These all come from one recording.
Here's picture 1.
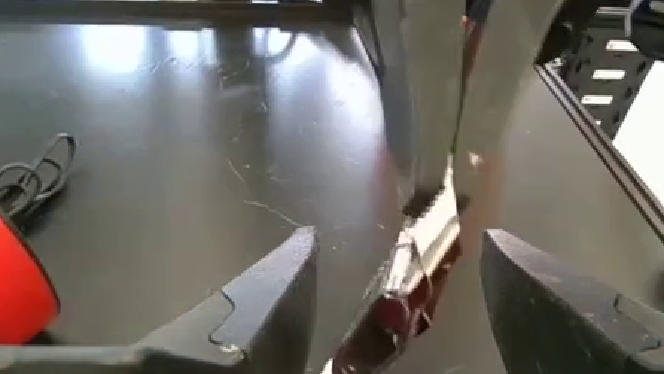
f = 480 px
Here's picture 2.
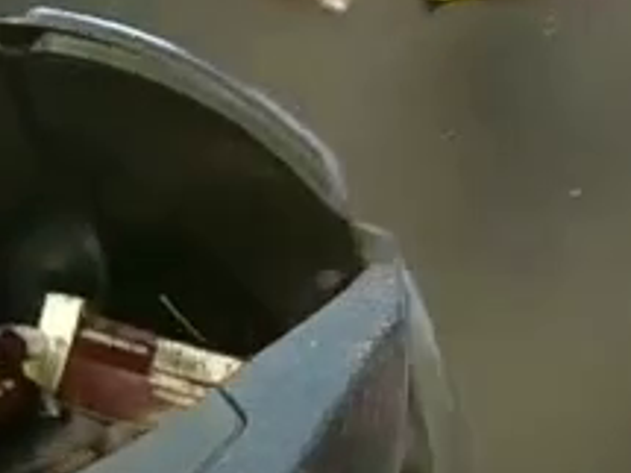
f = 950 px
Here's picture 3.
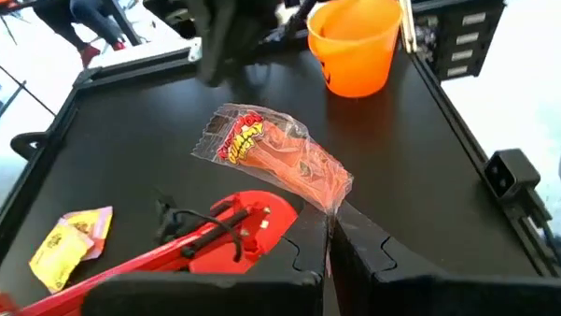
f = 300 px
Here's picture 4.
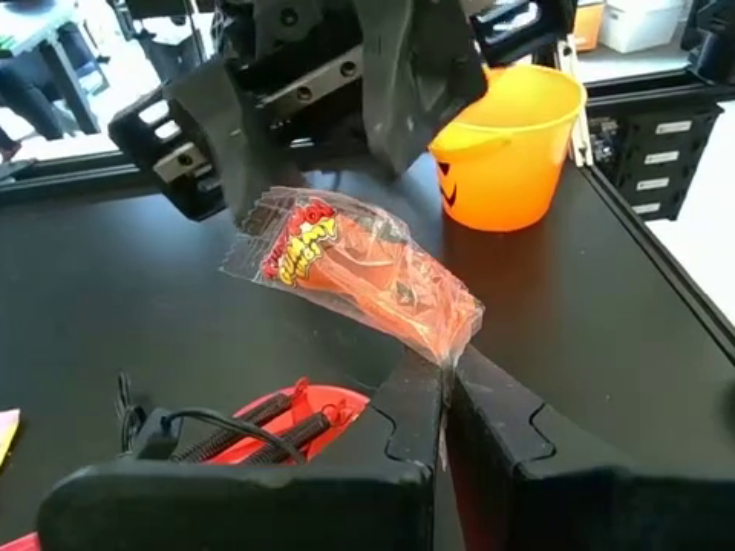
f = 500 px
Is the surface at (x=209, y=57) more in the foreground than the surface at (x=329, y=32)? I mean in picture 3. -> yep
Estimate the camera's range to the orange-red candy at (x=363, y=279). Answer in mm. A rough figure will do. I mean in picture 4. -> 110
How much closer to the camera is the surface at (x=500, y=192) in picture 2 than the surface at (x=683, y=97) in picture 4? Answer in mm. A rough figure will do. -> 318
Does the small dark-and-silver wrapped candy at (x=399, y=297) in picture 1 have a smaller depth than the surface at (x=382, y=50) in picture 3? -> yep
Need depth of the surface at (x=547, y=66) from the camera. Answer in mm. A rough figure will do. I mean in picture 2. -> 323
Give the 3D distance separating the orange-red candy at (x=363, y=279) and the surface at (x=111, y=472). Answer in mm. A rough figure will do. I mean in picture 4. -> 78
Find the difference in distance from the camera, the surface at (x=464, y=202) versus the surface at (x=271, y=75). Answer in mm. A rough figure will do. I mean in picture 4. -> 288
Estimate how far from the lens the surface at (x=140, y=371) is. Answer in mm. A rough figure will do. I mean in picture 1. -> 36
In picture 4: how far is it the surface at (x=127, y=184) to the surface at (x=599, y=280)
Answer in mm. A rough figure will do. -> 558
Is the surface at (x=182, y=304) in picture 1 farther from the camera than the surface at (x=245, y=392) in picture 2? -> yep
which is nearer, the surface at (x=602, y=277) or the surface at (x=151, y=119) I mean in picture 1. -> surface at (x=602, y=277)
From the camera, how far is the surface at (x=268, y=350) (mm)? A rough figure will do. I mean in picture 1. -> 69
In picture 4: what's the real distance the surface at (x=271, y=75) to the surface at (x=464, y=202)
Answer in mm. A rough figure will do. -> 316
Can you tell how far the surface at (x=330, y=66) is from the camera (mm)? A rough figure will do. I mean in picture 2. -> 324
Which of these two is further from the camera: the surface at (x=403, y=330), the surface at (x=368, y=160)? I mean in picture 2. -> surface at (x=368, y=160)
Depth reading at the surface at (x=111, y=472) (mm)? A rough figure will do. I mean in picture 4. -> 35
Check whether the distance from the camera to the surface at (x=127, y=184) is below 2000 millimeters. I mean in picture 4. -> yep
